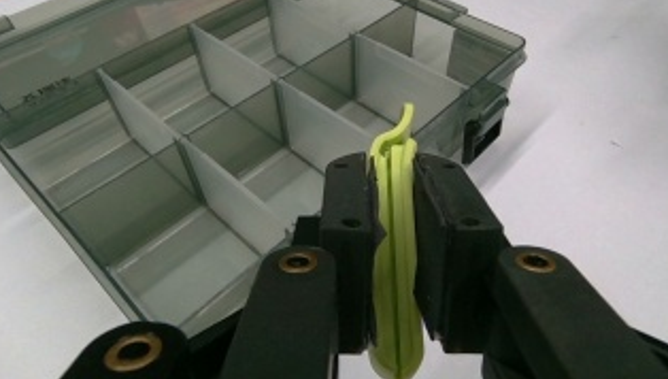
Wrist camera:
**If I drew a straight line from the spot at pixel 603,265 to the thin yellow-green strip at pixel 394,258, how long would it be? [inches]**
5.2 inches

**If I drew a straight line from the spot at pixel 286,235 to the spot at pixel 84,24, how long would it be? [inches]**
9.6 inches

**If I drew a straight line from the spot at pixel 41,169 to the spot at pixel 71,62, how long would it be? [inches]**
3.3 inches

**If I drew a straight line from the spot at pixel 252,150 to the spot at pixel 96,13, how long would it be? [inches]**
7.2 inches

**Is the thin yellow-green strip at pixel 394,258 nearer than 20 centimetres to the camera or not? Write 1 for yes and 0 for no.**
1

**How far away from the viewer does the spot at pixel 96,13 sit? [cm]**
31.0 centimetres

